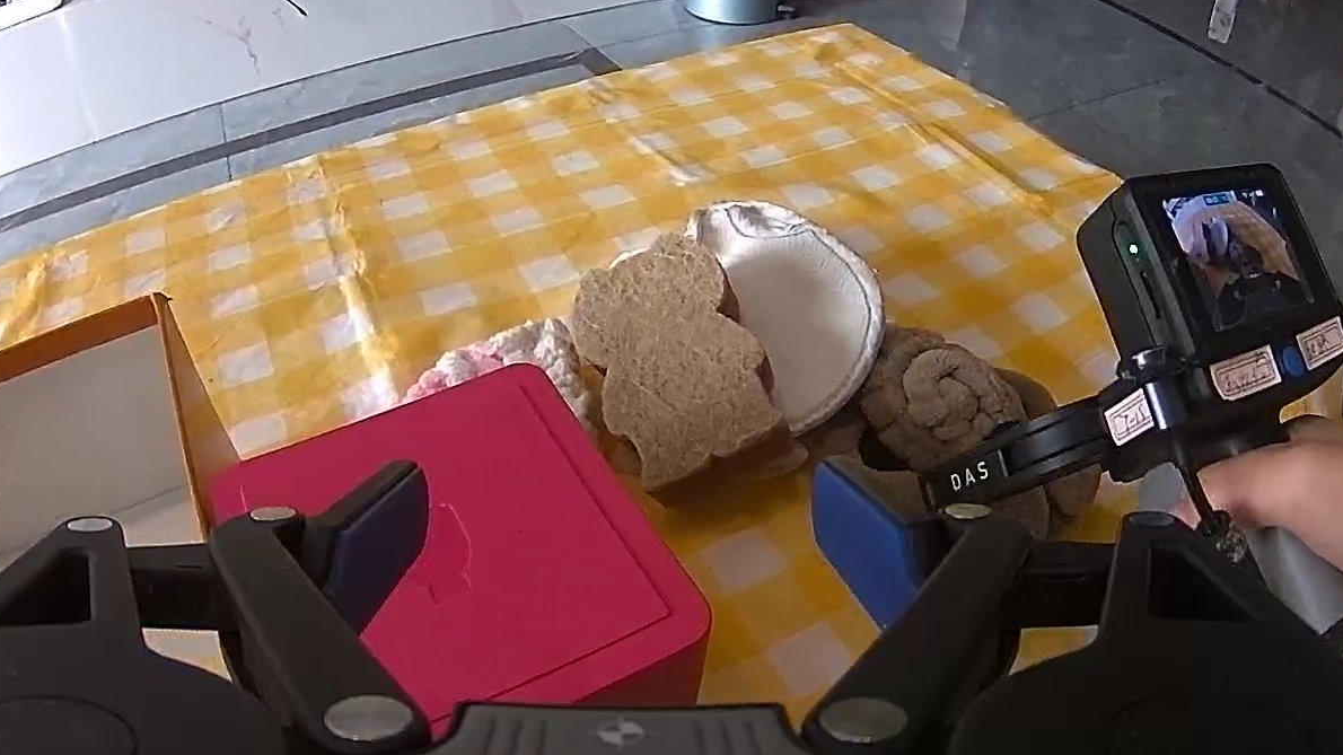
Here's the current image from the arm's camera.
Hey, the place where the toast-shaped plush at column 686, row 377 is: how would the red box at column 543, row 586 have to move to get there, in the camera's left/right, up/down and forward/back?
right: 49 millimeters, up: 39 millimeters and forward: 145 millimeters
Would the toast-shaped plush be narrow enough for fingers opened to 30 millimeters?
nope
